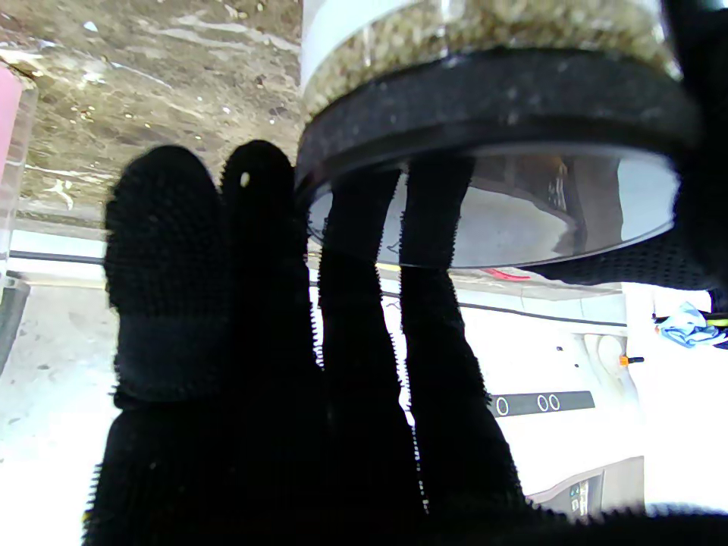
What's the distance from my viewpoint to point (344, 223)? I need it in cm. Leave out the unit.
10.3
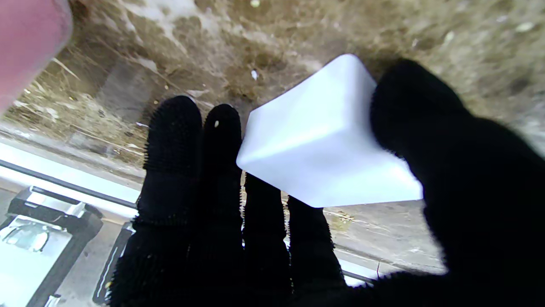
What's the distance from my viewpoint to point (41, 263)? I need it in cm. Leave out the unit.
28.0
